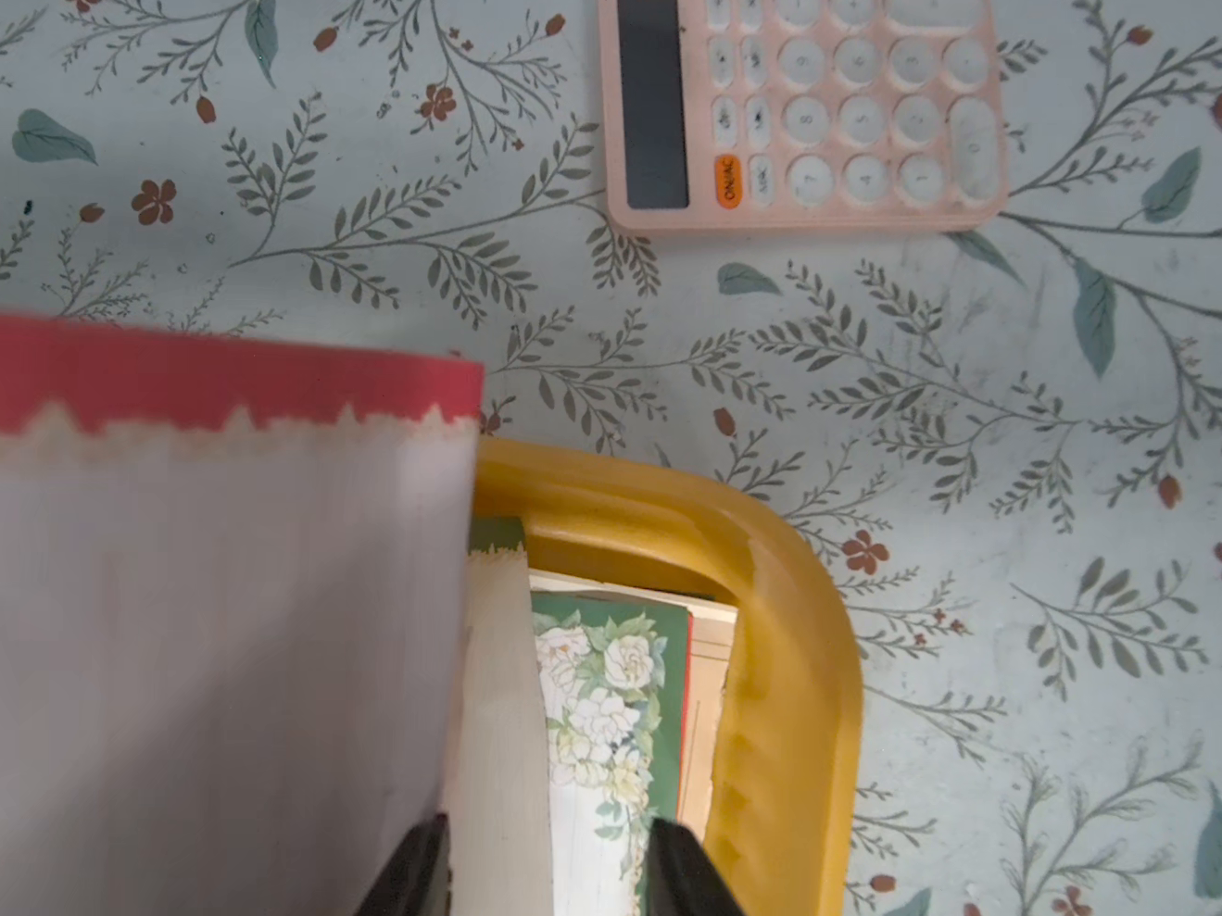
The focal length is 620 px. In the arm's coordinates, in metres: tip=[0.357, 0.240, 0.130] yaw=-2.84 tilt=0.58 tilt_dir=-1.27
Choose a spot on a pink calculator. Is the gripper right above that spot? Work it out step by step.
Pink calculator: pixel (801, 104)
Where the gripper would land: (562, 722)
Error right in the image ≈ 0.082 m
Error up in the image ≈ 0.192 m
Image right, in the arm's axes = (cos(yaw), sin(yaw)) = (cos(-2.84), sin(-2.84)) = (-0.955, -0.297)
Image up, in the arm's axes = (-sin(yaw), cos(yaw)) = (0.297, -0.955)
Move = error right · image right + error up · image up = 0.082 · (-0.955, -0.297) + 0.192 · (0.297, -0.955) = (-0.021, -0.208) m
New position = tip + move = (0.357, 0.240) + (-0.021, -0.208) = (0.336, 0.032) m
Length of the move = √((-0.021)² + (-0.208)²) = 0.209 m
Lined up (within 0.02 m)? 0.209 ≥ 0.02, so no
